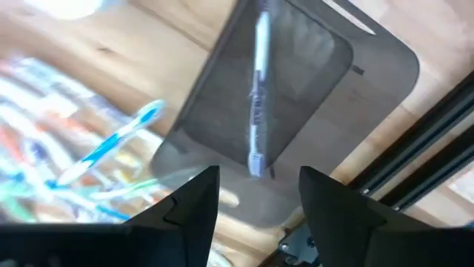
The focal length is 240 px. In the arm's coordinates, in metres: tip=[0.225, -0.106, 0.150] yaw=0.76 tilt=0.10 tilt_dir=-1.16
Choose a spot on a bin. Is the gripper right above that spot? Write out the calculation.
Bin: at (297, 81)
Going straight down, the gripper lands at: (252, 85)
Gap right in the picture ≈ 0.044 m
Gap up in the picture ≈ 0.005 m
Picture right, in the arm's axes = (cos(yaw), sin(yaw)) = (cos(0.76), sin(0.76)) = (0.725, 0.689)
Picture up, in the arm's axes = (-sin(yaw), cos(yaw)) = (-0.689, 0.725)
Move = gap right × picture right + gap up × picture up = 0.044 × (0.725, 0.689) + 0.005 × (-0.689, 0.725) = (0.028, 0.034) m
Goal = tip + move = (0.225, -0.106) + (0.028, 0.034) = (0.253, -0.072) m
Distance to move = √(0.028² + 0.034²) = 0.044 m
Lined up (within 0.02 m)? 0.044 ≥ 0.02, so no
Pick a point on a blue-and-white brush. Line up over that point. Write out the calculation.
Blue-and-white brush: at (256, 96)
Going straight down, the gripper lands at: (252, 85)
Gap right in the picture ≈ 0.004 m
Gap up in the picture ≈ -0.012 m
Picture right, in the arm's axes = (cos(yaw), sin(yaw)) = (cos(0.76), sin(0.76)) = (0.725, 0.689)
Picture up, in the arm's axes = (-sin(yaw), cos(yaw)) = (-0.689, 0.725)
Move = gap right × picture right + gap up × picture up = 0.004 × (0.725, 0.689) + (-0.012) × (-0.689, 0.725) = (0.011, -0.006) m
Goal = tip + move = (0.225, -0.106) + (0.011, -0.006) = (0.236, -0.112) m
Distance to move = √(0.011² + (-0.006)²) = 0.013 m
Lined up before moving (within 0.02 m)? 0.013 < 0.02, so yes
